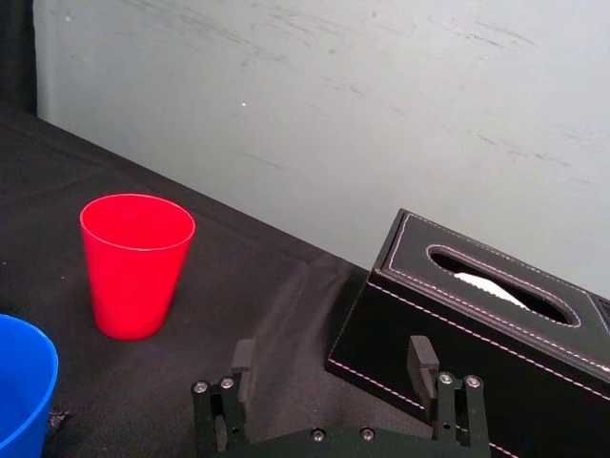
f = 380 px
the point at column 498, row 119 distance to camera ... 23 in
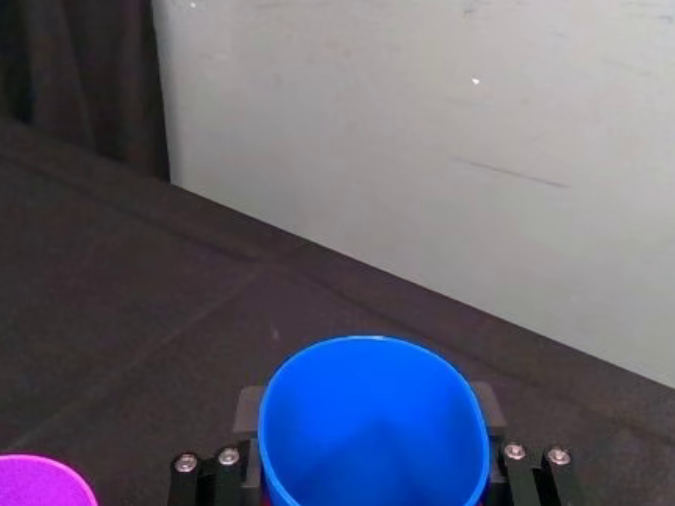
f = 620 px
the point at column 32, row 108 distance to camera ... 31 in
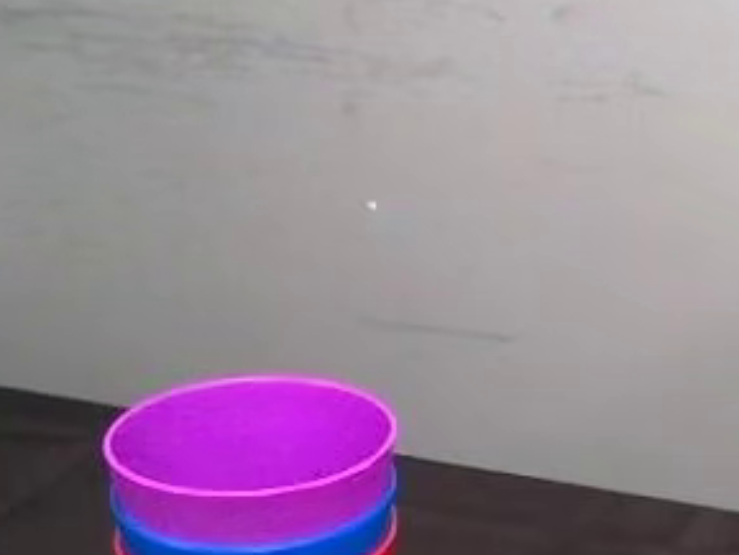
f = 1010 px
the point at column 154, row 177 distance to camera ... 32 in
